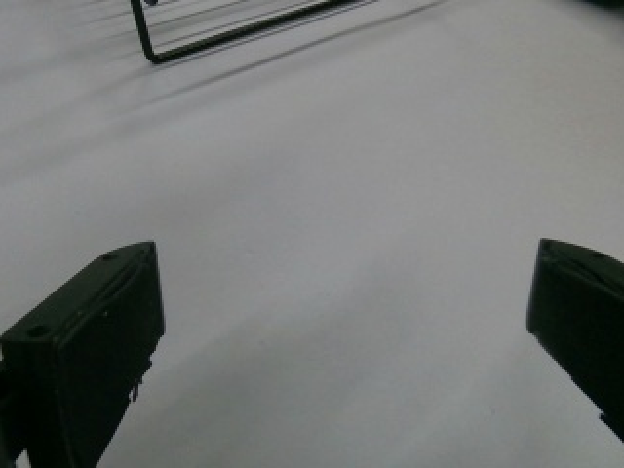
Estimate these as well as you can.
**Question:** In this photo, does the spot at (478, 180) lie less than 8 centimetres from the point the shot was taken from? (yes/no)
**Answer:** no

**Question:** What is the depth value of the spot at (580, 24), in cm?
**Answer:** 27.6 centimetres

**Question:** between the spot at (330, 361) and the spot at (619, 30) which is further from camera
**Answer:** the spot at (619, 30)

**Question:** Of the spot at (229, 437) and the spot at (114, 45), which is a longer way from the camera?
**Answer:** the spot at (114, 45)

